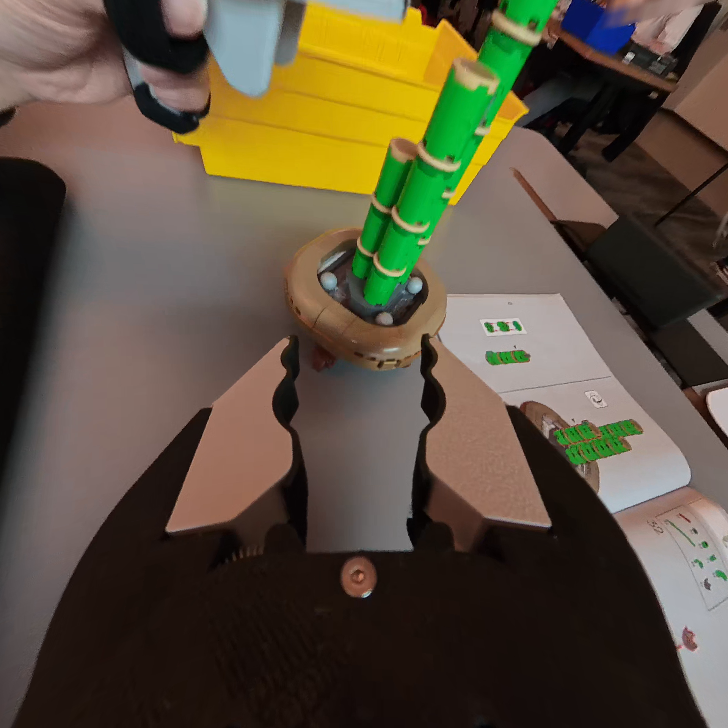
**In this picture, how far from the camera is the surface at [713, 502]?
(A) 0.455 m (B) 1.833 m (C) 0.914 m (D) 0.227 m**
(D) 0.227 m

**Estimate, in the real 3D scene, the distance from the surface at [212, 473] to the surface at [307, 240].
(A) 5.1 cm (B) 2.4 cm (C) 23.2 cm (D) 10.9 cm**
(C) 23.2 cm

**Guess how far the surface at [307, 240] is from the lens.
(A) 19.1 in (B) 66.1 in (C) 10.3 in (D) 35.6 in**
(C) 10.3 in

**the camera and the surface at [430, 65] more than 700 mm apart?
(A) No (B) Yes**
(A) No

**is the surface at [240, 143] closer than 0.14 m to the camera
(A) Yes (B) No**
(B) No

